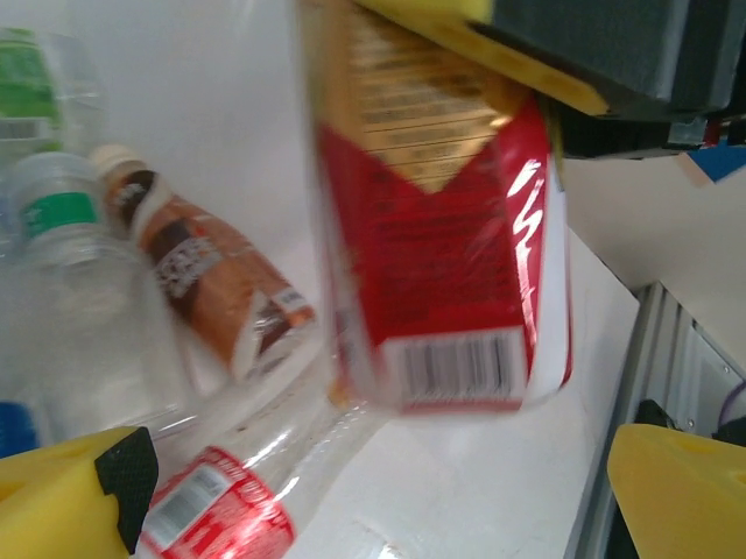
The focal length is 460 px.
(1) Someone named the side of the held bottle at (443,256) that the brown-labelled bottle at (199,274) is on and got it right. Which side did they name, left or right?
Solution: left
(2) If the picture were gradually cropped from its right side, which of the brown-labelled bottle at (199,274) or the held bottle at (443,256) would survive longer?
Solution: the brown-labelled bottle
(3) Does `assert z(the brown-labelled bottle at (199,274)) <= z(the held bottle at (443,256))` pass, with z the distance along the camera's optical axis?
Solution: no
